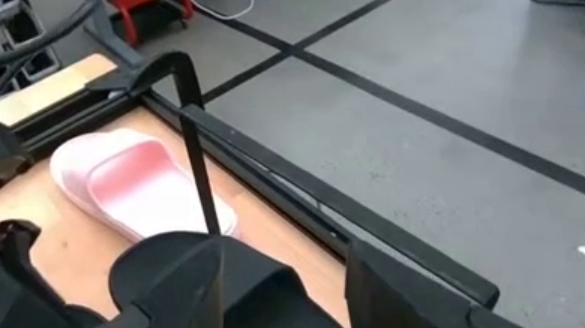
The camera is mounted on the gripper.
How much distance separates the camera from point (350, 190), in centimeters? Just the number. 163.8
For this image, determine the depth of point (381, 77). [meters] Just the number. 2.117
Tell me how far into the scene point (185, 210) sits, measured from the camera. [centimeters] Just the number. 43.8
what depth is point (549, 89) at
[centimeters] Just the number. 197.8
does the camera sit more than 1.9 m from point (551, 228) no
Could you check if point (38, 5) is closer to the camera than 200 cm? no
